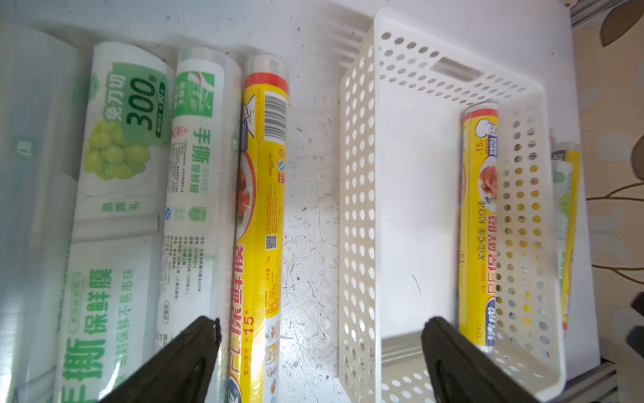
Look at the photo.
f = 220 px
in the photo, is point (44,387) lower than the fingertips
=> yes
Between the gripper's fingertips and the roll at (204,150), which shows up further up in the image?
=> the roll at (204,150)
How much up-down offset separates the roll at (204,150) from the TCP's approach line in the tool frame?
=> up by 4.7 centimetres
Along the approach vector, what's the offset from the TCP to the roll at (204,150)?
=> 9.1 centimetres
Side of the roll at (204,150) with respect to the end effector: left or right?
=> left
